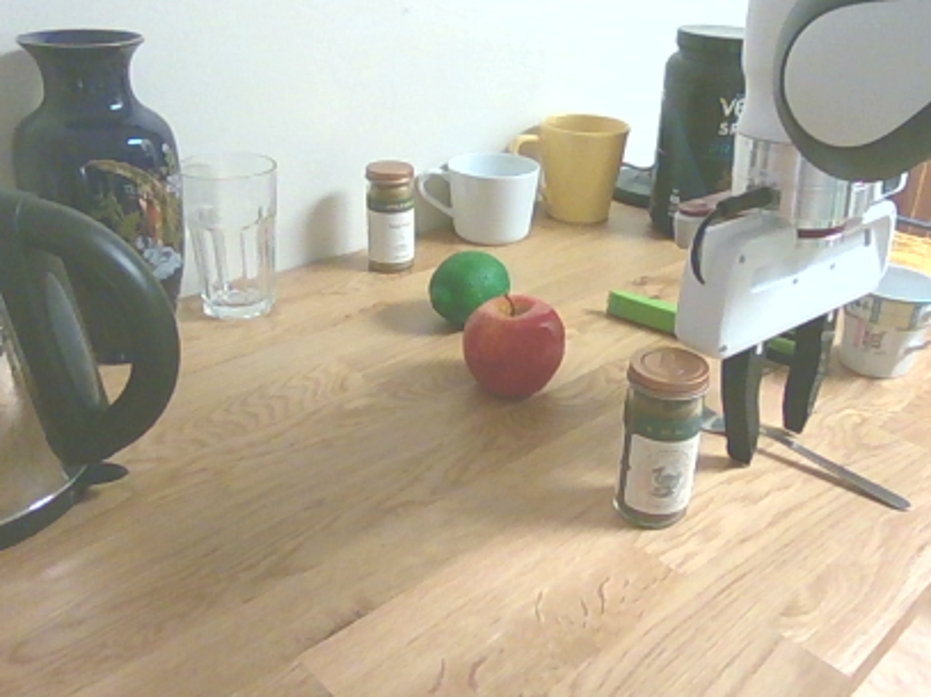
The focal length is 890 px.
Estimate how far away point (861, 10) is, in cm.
40.0
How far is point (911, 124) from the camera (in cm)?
39.9
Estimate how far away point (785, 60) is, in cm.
43.1
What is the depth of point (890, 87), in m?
0.396
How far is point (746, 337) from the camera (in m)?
0.559
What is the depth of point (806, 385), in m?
0.655
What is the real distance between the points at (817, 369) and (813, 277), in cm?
8.7
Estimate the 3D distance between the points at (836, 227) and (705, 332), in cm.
11.2
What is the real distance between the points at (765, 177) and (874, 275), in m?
0.154
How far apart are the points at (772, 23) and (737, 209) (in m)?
0.109
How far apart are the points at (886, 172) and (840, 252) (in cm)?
18.6
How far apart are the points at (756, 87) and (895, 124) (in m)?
0.156
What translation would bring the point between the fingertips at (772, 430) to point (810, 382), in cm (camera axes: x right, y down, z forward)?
2.9, -3.4, 0.4
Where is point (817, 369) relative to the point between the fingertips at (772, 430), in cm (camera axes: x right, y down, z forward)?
3.2, -4.5, -0.3
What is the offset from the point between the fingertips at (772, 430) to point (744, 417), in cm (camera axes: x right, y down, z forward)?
-3.1, -1.5, -4.3
